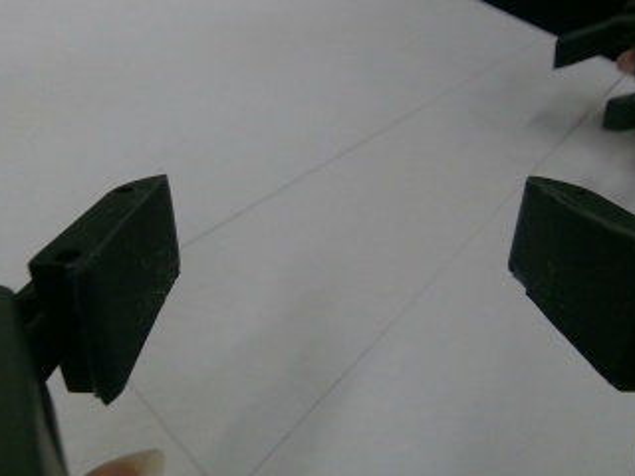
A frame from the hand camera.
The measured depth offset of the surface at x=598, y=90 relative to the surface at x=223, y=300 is twenty-five centimetres.
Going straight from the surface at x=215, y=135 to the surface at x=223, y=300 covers twelve centimetres.
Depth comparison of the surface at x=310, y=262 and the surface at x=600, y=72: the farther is the surface at x=600, y=72.
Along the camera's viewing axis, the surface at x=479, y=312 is twenty-one centimetres out.
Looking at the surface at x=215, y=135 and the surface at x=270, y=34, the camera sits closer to the surface at x=215, y=135.
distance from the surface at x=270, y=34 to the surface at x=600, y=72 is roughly thirty-seven centimetres
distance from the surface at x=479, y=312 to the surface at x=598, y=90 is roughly thirty-five centimetres
